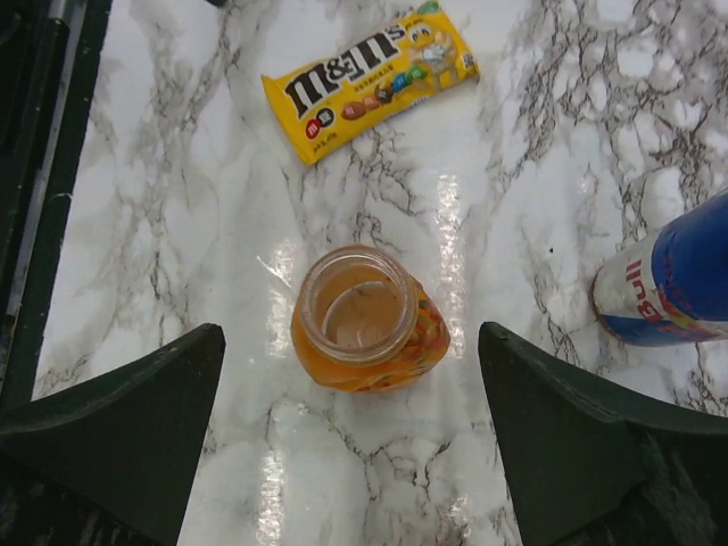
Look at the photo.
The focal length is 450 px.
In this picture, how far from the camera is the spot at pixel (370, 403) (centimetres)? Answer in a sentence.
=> The range from the camera to the spot at pixel (370, 403) is 24 cm.
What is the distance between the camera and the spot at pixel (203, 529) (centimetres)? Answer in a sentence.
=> From the viewpoint of this photo, the spot at pixel (203, 529) is 24 cm away.
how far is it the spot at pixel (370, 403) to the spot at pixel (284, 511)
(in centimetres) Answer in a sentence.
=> A string stretched from the spot at pixel (370, 403) to the spot at pixel (284, 511) would measure 7 cm.
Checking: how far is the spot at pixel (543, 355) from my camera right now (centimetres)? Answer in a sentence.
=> From the lens, the spot at pixel (543, 355) is about 11 cm away.
